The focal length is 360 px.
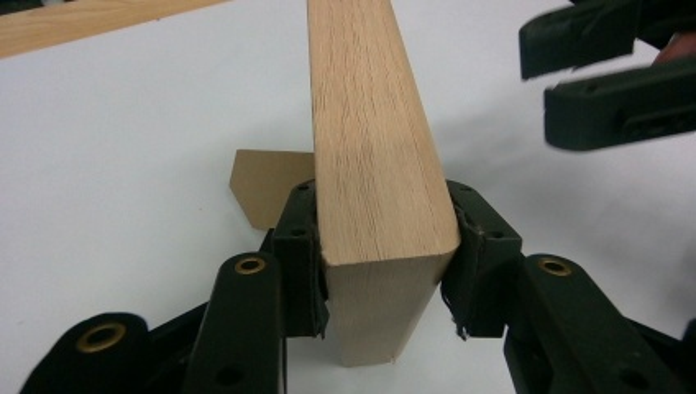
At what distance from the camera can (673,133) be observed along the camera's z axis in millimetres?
105

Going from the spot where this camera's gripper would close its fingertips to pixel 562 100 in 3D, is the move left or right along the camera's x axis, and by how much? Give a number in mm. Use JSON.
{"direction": "right", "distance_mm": 56}

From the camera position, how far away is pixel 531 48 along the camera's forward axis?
13.9cm

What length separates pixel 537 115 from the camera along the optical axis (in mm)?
288

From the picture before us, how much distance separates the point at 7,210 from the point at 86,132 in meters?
0.062

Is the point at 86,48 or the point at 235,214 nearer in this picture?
the point at 235,214

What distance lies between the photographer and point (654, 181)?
0.861ft

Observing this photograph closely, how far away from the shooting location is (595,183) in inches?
10.00

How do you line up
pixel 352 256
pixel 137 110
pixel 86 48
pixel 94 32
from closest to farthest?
pixel 352 256 < pixel 137 110 < pixel 86 48 < pixel 94 32

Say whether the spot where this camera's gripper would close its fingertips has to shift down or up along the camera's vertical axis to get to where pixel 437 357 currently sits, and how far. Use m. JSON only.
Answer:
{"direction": "down", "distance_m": 0.071}

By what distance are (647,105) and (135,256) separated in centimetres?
22.2

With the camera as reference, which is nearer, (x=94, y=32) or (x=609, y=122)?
(x=609, y=122)

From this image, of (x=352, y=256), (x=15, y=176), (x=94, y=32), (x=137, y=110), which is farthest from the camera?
(x=94, y=32)

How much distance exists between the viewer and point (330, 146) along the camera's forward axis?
0.075 meters

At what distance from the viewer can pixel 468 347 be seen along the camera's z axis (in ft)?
0.586

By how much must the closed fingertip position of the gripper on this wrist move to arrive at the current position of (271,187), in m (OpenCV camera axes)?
(-0.056, -0.013, 0.101)

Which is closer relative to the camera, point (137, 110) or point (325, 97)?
point (325, 97)

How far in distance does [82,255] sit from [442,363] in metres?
0.190

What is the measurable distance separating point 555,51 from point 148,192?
216 millimetres

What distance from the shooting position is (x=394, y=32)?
98 millimetres

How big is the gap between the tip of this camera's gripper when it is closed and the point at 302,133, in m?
0.148

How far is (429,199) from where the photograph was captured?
0.070 meters

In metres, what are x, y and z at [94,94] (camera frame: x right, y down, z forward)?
(-0.176, -0.072, 0.245)

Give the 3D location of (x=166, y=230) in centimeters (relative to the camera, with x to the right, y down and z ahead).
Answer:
(-10.0, 1.8, 19.5)

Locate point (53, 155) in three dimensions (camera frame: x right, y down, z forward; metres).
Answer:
(-0.178, -0.026, 0.214)

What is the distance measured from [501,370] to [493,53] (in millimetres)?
278

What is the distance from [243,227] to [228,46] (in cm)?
17.2
